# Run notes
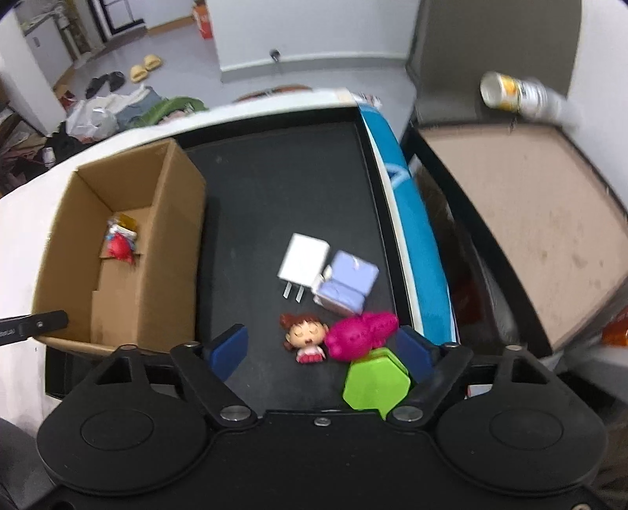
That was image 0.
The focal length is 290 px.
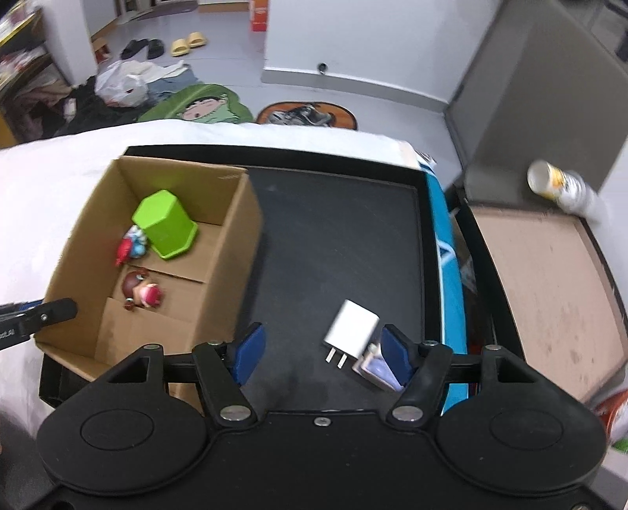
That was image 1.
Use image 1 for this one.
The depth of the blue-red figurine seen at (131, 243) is 10.3 inches.
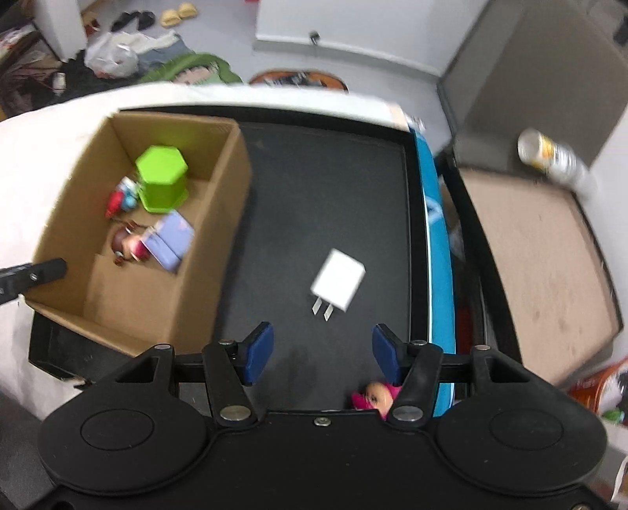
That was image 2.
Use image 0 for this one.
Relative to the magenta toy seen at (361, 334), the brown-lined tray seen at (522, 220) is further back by 4.3 inches.
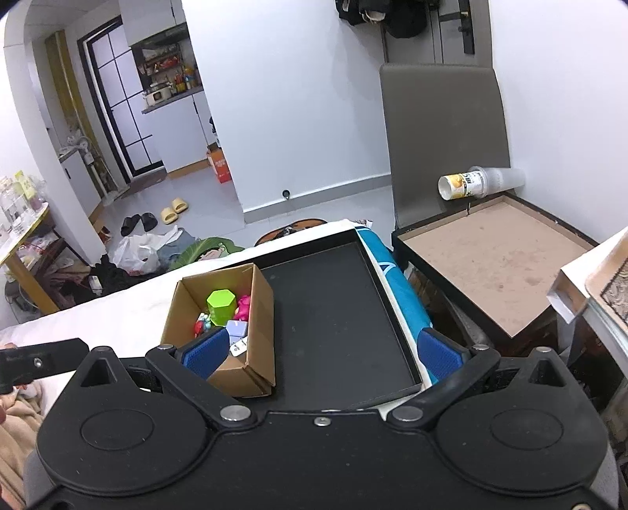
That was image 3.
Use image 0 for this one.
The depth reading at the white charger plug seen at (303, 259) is 10.9 inches.
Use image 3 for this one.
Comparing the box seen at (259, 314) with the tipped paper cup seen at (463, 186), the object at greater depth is the tipped paper cup.
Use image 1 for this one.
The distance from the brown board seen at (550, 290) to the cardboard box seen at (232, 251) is 19.0 inches.
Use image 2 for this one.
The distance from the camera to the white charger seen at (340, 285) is 11.0 inches.
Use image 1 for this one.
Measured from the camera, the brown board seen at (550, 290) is 15.0 inches away.
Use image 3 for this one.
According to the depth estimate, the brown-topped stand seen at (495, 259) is 21.5 inches from the camera.
